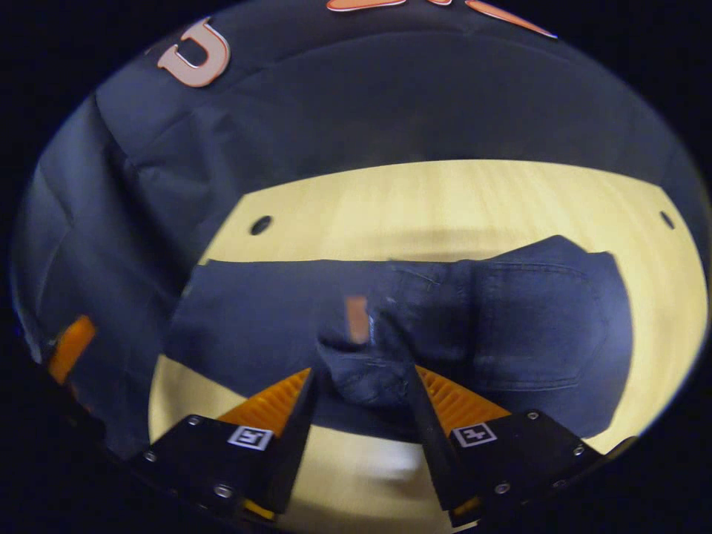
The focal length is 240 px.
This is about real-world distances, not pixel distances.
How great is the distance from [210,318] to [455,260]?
0.308m

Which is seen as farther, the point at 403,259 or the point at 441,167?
the point at 441,167

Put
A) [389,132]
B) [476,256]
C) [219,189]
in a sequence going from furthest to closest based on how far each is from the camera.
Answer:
[219,189] > [389,132] > [476,256]

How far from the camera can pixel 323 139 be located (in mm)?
330

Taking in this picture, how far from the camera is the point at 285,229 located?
0.342 metres

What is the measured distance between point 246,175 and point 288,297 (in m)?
0.341

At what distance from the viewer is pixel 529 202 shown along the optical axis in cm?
23.7

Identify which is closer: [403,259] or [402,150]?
[403,259]

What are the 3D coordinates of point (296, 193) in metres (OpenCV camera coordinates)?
(-0.109, -0.151, 0.406)

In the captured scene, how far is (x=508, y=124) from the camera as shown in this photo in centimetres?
23.0

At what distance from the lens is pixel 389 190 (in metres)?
0.325

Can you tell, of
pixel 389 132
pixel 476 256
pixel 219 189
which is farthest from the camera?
pixel 219 189

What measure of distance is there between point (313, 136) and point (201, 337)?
37.3cm

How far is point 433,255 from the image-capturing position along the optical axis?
0.765 ft

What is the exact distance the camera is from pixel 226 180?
0.439m

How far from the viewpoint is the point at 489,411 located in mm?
70

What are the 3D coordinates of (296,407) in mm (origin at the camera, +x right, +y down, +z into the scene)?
(-27, 71, 87)

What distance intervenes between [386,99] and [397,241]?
0.227 m

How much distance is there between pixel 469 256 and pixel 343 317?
0.463 feet

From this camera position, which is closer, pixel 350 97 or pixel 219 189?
pixel 350 97

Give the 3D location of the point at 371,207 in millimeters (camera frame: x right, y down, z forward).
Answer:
(21, -92, 313)

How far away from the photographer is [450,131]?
277mm

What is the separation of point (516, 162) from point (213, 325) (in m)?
0.531
